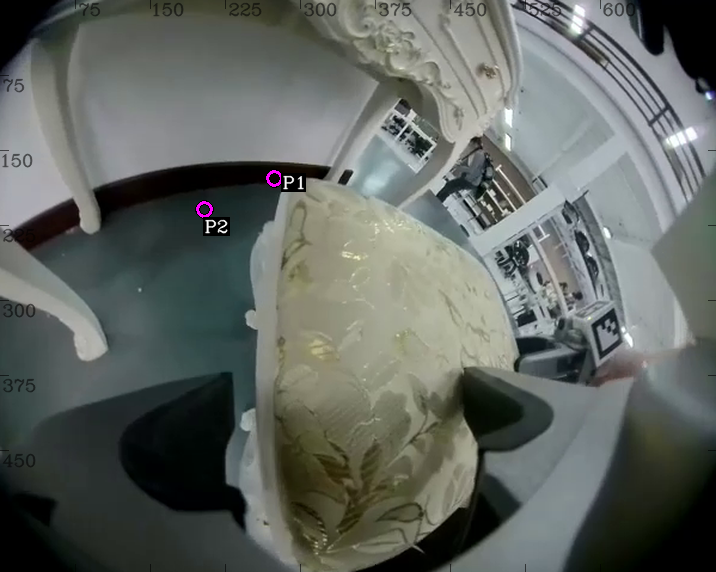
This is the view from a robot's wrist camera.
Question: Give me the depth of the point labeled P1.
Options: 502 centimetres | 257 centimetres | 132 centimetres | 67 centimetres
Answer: 67 centimetres

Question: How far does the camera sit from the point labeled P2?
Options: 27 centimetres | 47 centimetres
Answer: 47 centimetres

